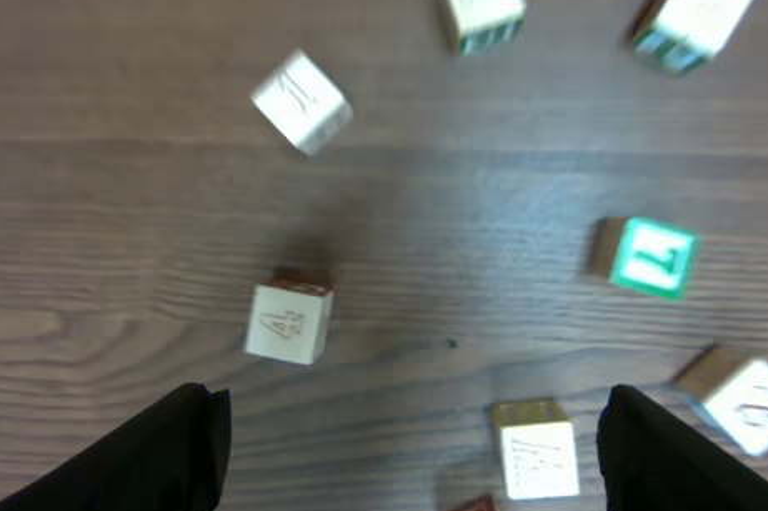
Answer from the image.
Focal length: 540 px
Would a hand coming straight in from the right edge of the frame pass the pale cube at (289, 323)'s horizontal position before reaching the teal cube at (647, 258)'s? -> no
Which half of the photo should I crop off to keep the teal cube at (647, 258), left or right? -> left
